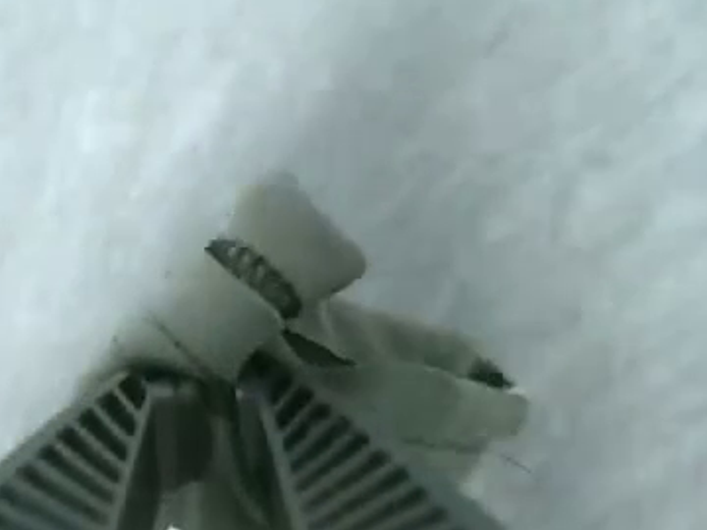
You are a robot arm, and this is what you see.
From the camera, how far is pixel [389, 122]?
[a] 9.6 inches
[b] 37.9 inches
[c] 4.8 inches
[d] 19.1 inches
[a]
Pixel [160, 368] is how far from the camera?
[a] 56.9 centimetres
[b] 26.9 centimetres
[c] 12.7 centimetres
[c]
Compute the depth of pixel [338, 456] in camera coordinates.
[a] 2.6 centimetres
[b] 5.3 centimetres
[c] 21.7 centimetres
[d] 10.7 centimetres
[d]
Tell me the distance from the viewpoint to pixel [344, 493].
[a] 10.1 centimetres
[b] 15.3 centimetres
[a]
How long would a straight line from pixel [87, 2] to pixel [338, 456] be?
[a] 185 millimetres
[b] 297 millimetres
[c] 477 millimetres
[a]
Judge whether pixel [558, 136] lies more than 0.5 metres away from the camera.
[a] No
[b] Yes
[a]
